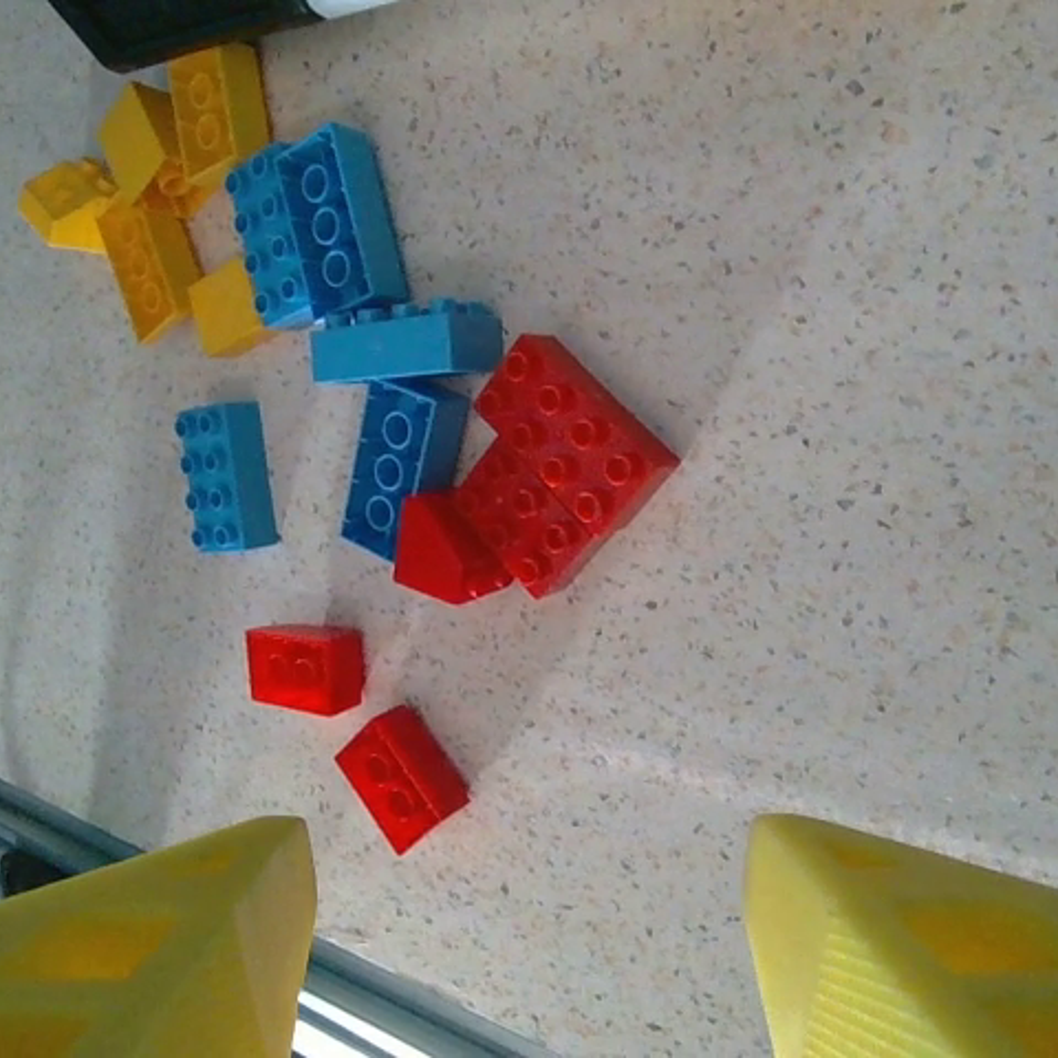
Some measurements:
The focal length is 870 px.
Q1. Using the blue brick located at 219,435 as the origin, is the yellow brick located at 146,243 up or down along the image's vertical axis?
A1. up

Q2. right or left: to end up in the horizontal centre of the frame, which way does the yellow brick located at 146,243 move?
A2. right

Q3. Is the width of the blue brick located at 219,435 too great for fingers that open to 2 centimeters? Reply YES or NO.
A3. YES

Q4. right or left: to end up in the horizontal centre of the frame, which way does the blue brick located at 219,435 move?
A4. right

